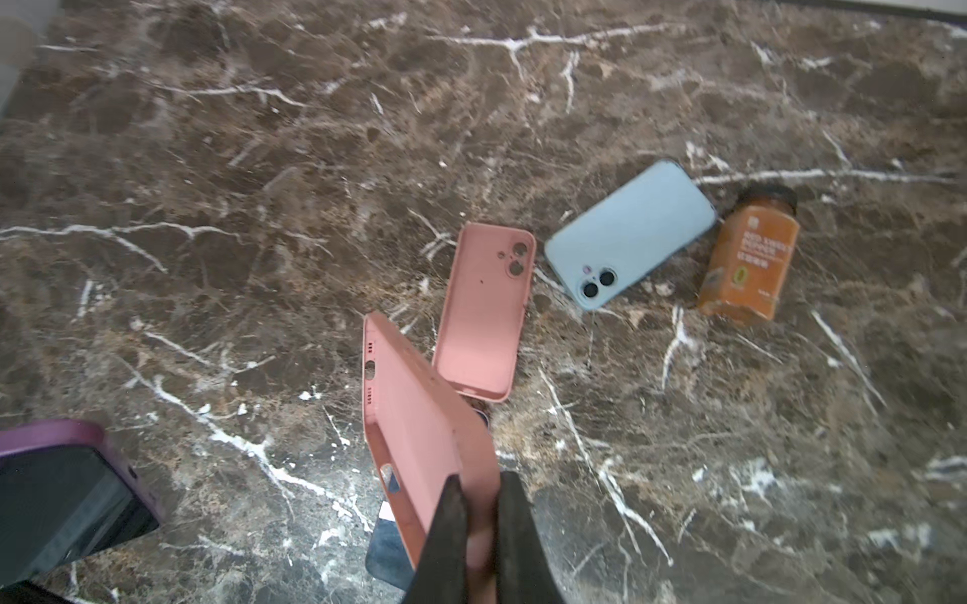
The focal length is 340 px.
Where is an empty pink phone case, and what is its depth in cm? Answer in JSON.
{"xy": [413, 418], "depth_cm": 13.6}
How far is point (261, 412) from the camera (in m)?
0.319
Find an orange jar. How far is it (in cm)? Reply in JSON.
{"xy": [751, 262], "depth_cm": 26.3}
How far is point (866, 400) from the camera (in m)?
0.277
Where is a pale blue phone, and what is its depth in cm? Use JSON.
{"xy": [627, 235], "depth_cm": 31.1}
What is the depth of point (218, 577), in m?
0.296
